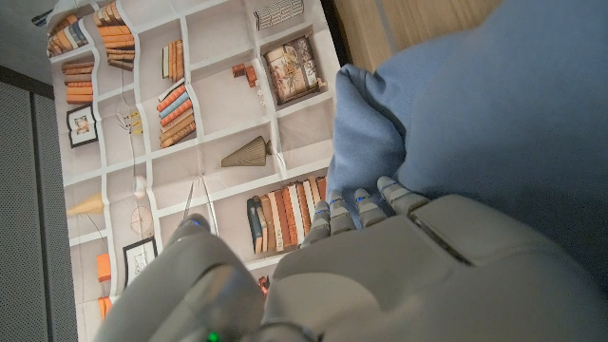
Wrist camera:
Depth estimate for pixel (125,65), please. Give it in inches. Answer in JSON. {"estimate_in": 24.9}
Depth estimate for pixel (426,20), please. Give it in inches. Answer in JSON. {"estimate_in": 7.4}
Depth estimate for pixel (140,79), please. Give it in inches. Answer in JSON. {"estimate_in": 24.0}
